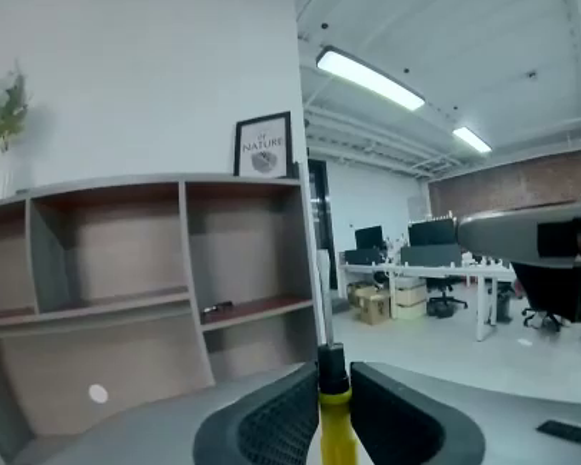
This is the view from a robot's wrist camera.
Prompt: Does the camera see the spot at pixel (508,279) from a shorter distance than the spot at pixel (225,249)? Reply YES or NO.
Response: NO.

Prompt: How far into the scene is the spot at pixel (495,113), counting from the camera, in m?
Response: About 2.20 m.

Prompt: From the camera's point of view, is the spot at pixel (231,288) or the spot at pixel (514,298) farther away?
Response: The spot at pixel (514,298).

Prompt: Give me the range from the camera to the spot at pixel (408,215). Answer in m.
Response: About 4.63 m.

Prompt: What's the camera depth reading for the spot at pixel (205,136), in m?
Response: About 0.56 m.

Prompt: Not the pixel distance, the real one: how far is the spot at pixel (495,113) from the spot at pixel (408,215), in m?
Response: About 2.85 m.

